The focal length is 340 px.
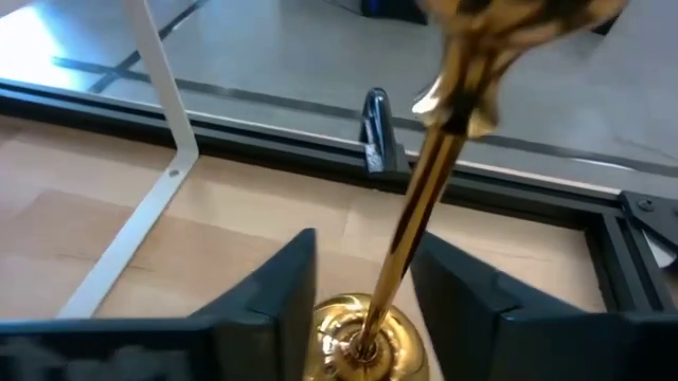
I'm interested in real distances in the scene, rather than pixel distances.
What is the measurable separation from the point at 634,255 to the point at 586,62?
2304mm

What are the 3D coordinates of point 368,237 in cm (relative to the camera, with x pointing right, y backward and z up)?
(1.9, -20.6, -2.7)

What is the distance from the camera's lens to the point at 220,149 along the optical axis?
0.237 m

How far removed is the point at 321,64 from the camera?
184.4 centimetres

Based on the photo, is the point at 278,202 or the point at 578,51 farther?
the point at 578,51

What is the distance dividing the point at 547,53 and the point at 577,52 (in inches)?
8.05

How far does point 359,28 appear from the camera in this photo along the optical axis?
213.0 cm

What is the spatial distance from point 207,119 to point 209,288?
0.120m

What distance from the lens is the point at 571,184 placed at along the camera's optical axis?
0.222 meters

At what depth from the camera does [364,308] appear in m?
0.166

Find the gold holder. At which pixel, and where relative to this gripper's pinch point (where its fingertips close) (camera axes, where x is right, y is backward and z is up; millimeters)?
(418, 227), offset (6, 37, 11)

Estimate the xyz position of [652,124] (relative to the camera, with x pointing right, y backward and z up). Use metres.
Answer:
(1.493, -1.622, 0.318)

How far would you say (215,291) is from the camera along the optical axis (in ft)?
0.589

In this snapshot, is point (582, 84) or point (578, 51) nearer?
point (582, 84)

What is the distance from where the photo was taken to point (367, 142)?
229 mm

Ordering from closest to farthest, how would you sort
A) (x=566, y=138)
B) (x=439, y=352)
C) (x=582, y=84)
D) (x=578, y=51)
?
1. (x=439, y=352)
2. (x=566, y=138)
3. (x=582, y=84)
4. (x=578, y=51)

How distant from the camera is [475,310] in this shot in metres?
0.067

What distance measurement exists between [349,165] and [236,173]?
0.246 feet
